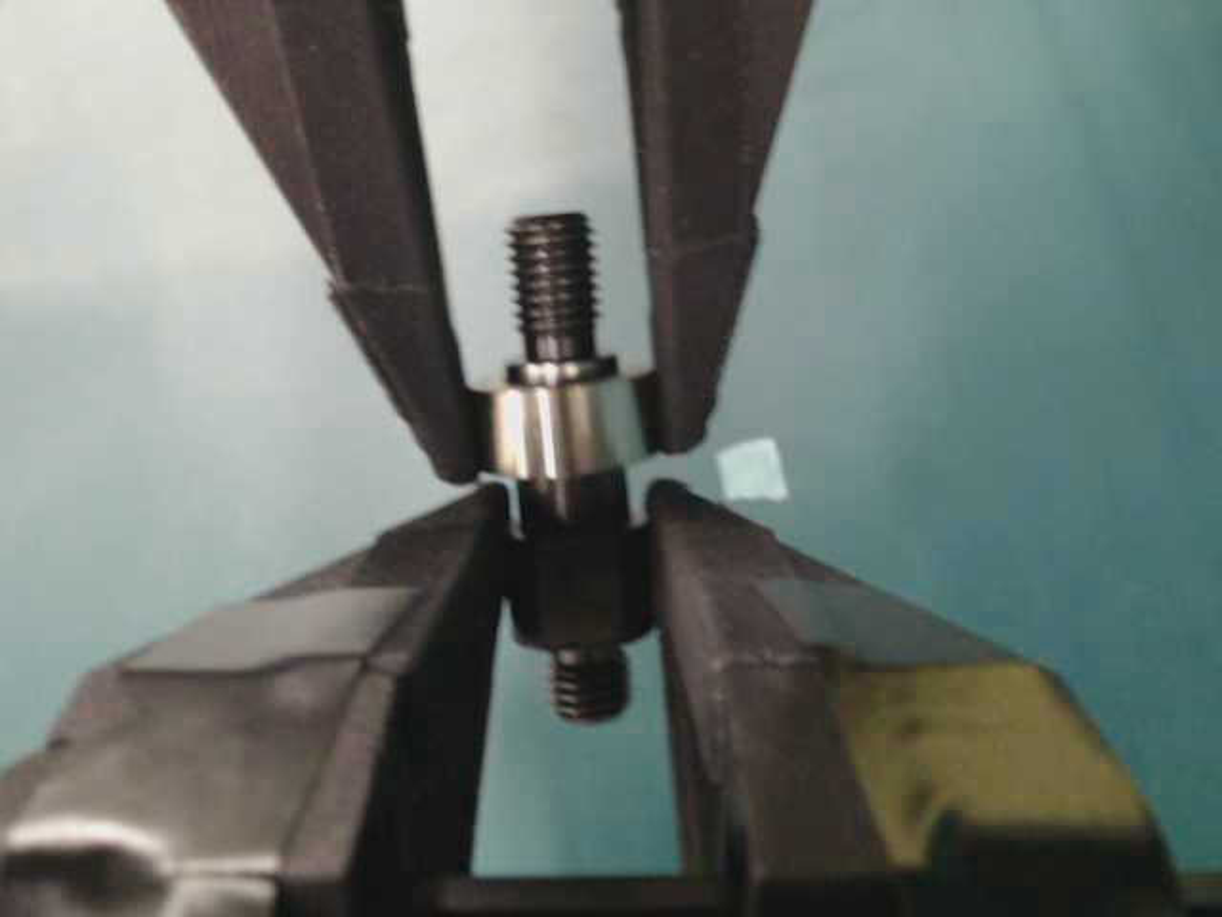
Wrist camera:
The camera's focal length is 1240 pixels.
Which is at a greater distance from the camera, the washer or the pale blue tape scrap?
The pale blue tape scrap
